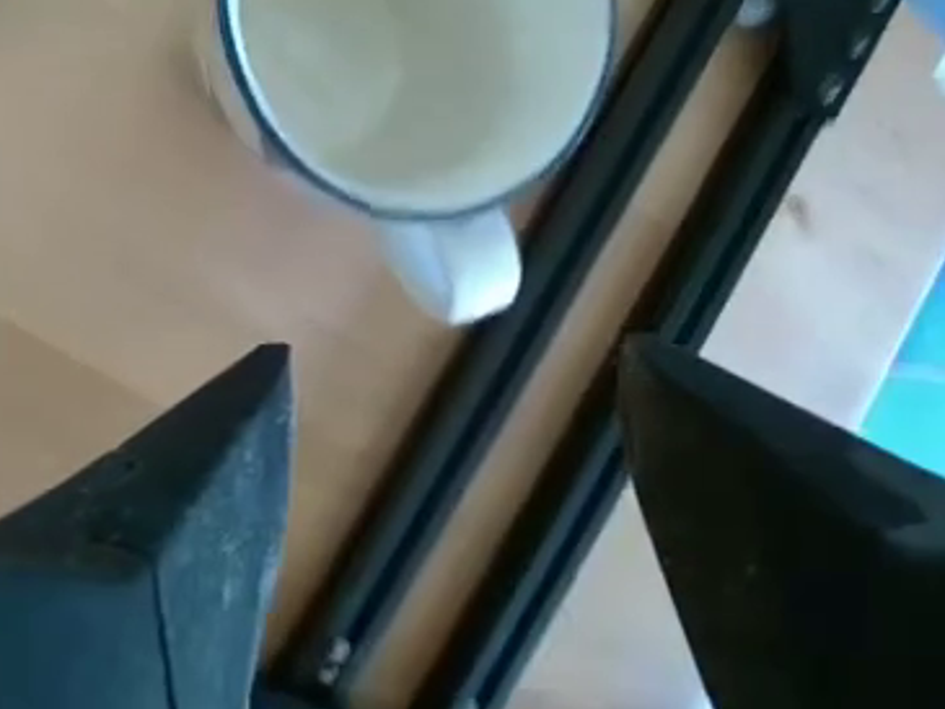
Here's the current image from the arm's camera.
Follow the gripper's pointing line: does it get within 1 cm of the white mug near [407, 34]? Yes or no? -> no
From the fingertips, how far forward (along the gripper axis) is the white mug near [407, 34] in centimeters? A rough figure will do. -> 18 cm
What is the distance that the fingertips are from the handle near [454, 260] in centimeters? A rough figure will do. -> 7 cm
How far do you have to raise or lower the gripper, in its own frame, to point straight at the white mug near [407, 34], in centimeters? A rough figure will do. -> 3 cm up
